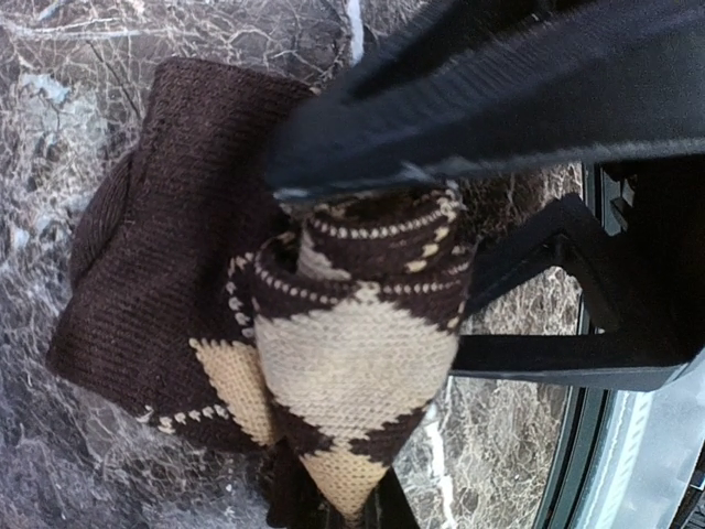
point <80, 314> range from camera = 7.0 cm
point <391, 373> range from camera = 6.4 cm
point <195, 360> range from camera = 8.2 cm
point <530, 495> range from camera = 14.9 cm
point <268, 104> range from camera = 8.2 cm
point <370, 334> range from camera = 6.2 cm
